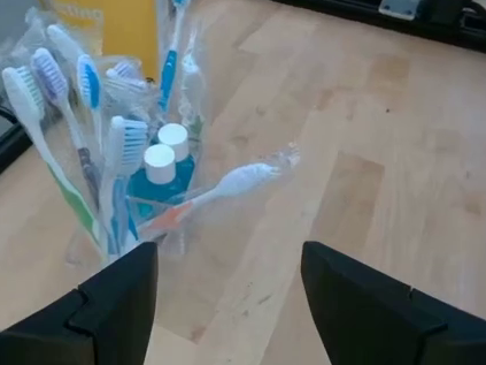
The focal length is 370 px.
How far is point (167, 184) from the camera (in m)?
0.280
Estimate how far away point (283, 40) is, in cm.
52.4
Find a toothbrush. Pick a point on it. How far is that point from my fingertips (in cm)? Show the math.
Where the fingertips would meet: at (228, 254), depth ≈ 11.0 cm
Toothbrush: at (54, 82), depth ≈ 20.9 cm
Ahead = object depth - fingertip depth = 20.9 - 11.0 = 9.9 cm
Right of the fingertips ≈ -8.9 cm
Down from the fingertips ≈ -7.9 cm
Straight-line distance = sqrt(ahead^2 + right^2 + down^2) = sqrt(9.9^2 + (-8.9)^2 + (-7.9)^2) = 15.5 cm
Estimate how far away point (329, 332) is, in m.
0.090
